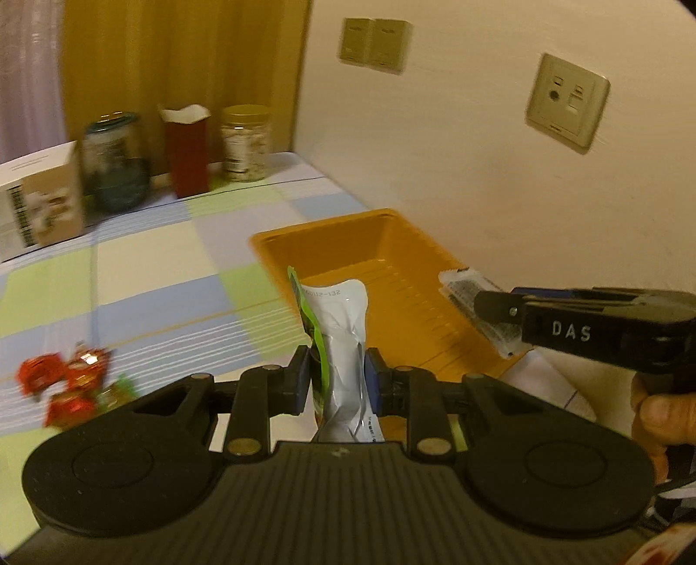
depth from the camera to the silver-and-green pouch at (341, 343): 0.150 m
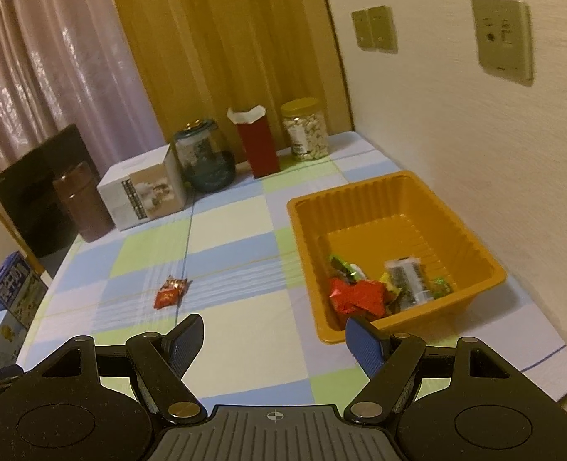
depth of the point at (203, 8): 0.608 m
